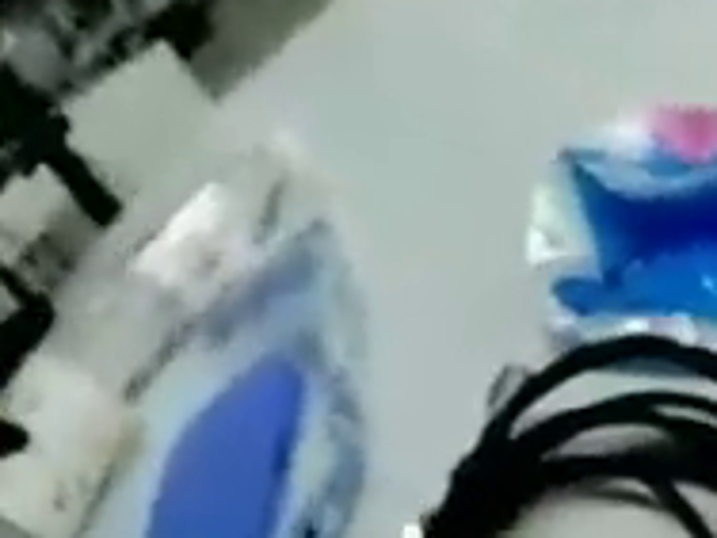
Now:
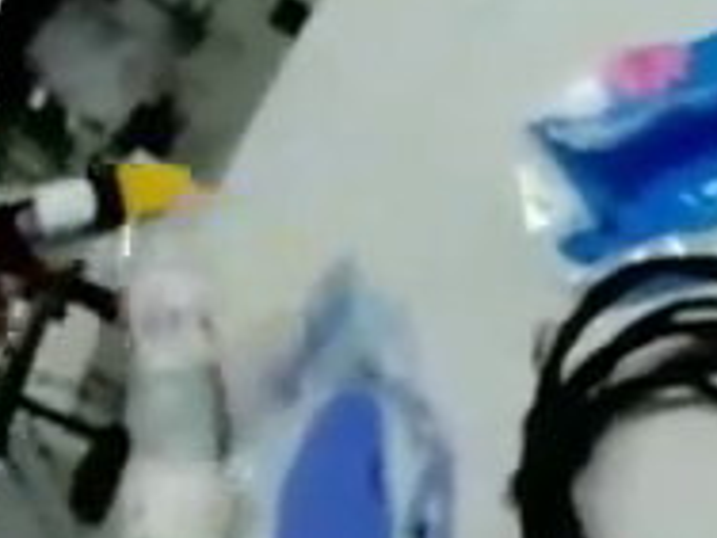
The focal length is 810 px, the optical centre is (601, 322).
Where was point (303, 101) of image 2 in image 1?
[331, 49]
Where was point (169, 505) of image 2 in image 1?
[64, 408]
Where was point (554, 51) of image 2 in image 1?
[613, 84]
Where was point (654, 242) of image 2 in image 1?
[659, 316]
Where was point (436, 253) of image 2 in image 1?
[418, 247]
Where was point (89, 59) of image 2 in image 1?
out of view
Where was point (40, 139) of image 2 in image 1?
out of view
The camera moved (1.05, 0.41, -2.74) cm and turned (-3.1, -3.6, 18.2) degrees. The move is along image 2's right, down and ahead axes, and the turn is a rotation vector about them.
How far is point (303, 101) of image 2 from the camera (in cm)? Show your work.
Match in image 1: (331, 49)
Lens distortion: too large to triangulate
Depth by eye ≈ 71.8 cm
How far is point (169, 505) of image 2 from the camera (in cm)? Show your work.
Match in image 1: (64, 408)
Lens distortion: too large to triangulate
Depth by eye ≈ 35.7 cm
